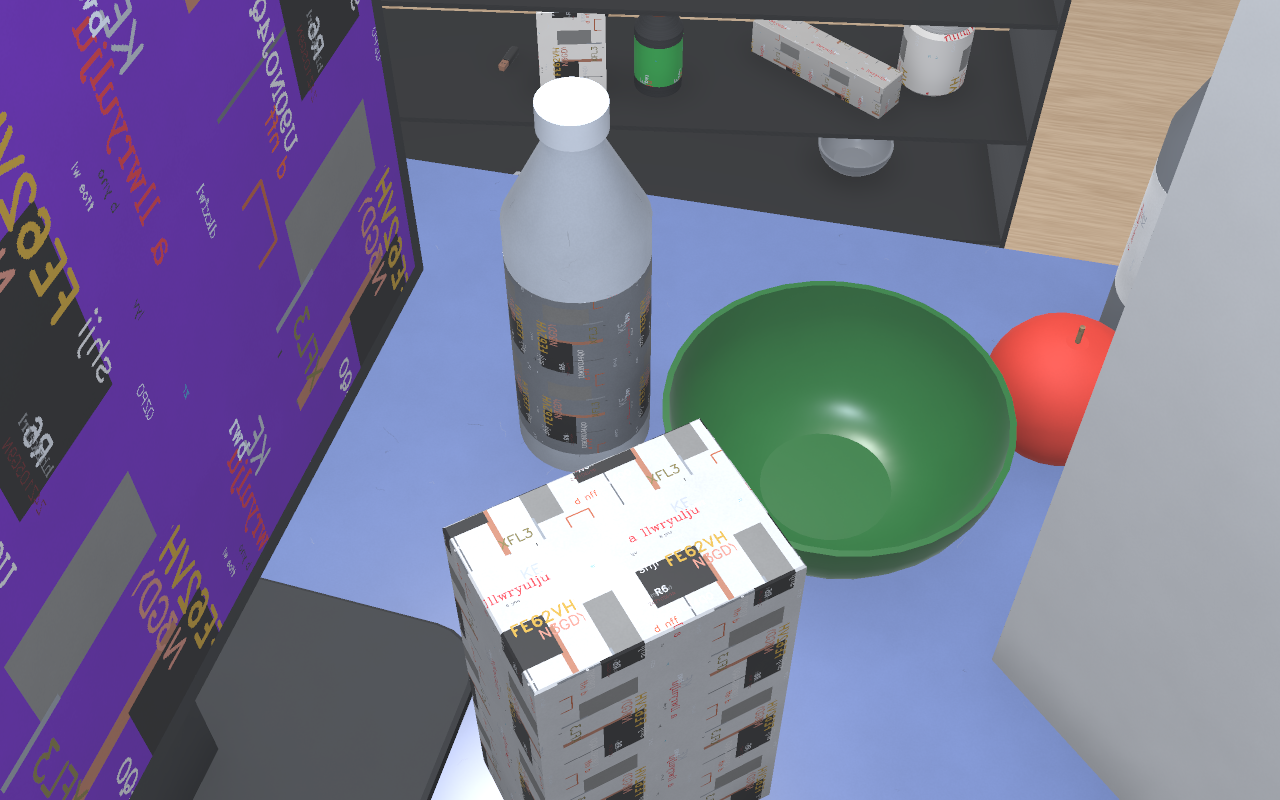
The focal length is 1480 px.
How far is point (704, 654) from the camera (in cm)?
48.5
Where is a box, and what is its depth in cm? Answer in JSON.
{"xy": [630, 628], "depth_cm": 46.1}
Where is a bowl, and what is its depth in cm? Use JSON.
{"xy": [850, 420], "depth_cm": 72.8}
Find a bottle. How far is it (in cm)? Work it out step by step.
Position in the image: (578, 284)
Endpoints: (505, 274), (651, 274)
Size in the image = 651 - 505 = 146 px
Actual size: about 6.2 cm
Distance from the camera = focal length * actual size / size in the image = 1480 * 6.2 / 146 = 62.8 cm
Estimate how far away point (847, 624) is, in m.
0.66
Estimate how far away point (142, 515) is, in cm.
48.5
